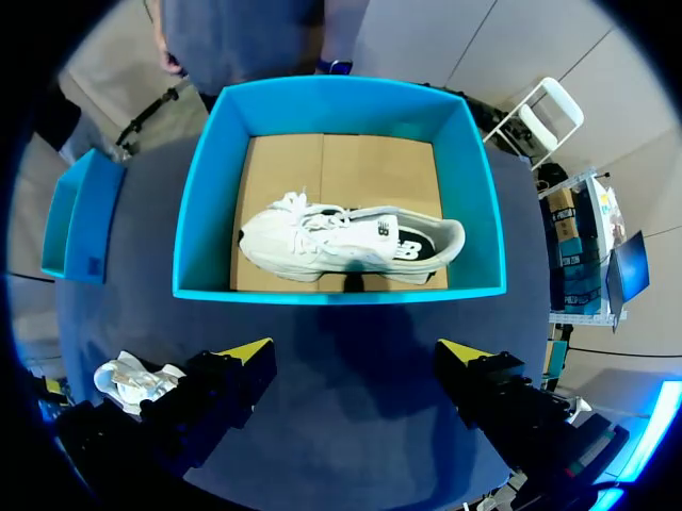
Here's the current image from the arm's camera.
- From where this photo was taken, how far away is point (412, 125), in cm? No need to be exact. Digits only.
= 34
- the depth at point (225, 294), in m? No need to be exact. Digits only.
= 0.18
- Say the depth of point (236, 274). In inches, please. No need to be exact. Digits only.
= 12
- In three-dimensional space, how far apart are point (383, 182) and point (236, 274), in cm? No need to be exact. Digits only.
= 28
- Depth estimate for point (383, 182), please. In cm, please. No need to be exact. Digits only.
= 36
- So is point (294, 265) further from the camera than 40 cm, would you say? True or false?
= False
